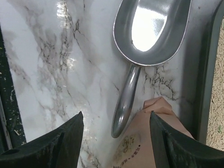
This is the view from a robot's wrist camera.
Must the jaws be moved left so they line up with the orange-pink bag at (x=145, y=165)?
no
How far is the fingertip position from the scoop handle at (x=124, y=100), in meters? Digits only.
0.063
